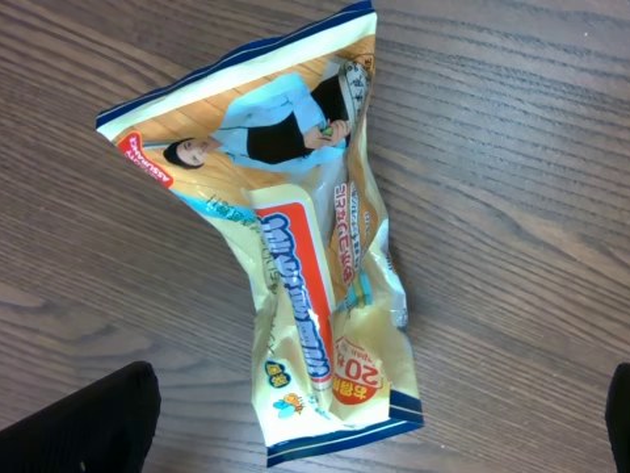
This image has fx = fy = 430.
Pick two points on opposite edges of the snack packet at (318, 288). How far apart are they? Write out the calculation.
Actual size ≈ 20.3 cm
Edge pixels: (229, 54), (375, 438)
Size in pixels = sqrt((375 - 229)^2 + (438 - 54)^2) = 411 px
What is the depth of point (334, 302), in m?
0.184
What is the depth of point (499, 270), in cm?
25.5
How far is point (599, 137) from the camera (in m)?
0.238
